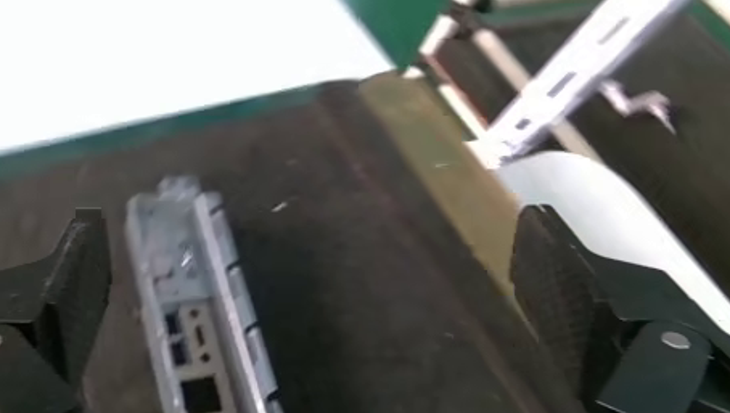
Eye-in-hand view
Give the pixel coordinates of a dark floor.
(375, 217)
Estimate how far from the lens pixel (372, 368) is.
28.3 centimetres
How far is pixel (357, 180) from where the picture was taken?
33.4 centimetres
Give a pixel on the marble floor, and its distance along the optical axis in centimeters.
not in the image
